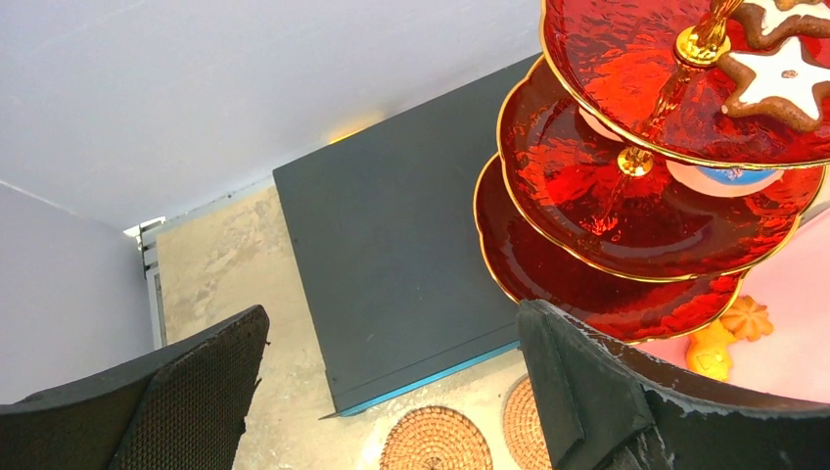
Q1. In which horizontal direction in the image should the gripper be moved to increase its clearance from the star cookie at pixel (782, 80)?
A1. left

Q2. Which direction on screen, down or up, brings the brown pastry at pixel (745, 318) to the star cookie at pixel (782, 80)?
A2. up

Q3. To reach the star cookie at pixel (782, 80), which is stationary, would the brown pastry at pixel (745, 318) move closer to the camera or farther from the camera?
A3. closer

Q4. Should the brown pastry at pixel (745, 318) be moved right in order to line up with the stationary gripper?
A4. No

